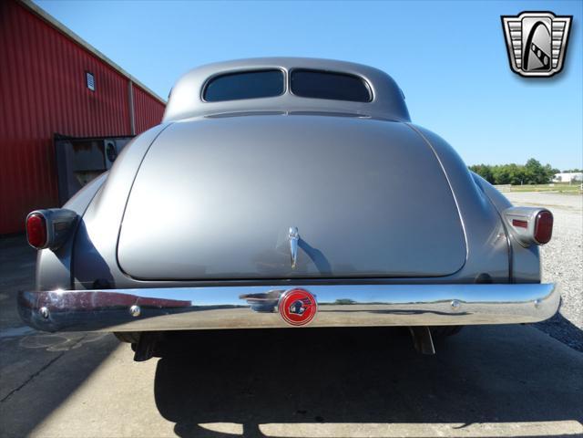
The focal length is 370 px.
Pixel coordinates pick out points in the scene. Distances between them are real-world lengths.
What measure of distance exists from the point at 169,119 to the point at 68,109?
333 inches

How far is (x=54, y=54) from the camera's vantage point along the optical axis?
8.55 m

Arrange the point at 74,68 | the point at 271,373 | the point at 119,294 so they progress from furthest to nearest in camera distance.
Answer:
the point at 74,68
the point at 271,373
the point at 119,294

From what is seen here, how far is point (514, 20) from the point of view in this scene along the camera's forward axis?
601 centimetres

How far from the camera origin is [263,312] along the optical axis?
1.37 m

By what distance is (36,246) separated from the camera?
143 centimetres

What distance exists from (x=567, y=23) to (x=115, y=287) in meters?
7.90

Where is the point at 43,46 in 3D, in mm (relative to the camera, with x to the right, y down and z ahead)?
(-5538, -3831, 8172)

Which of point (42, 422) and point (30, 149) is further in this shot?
point (30, 149)

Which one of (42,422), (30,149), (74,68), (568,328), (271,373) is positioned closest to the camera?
(42,422)

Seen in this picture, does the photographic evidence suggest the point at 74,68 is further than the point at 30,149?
Yes

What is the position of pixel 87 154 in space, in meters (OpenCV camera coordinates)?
(-4.51, -1.42, 8.12)

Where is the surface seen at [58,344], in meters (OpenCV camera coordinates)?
(-1.71, 0.92, 2.70)

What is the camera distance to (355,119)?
2.10 metres

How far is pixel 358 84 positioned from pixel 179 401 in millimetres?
2358

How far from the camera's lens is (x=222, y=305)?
4.46 ft

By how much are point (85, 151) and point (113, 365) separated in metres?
7.24

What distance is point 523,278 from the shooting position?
152cm

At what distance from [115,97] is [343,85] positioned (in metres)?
11.0

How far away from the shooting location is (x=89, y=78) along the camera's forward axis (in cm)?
1007

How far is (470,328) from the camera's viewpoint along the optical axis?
2982 millimetres

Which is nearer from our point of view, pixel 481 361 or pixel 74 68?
pixel 481 361

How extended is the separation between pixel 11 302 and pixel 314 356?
10.3 ft
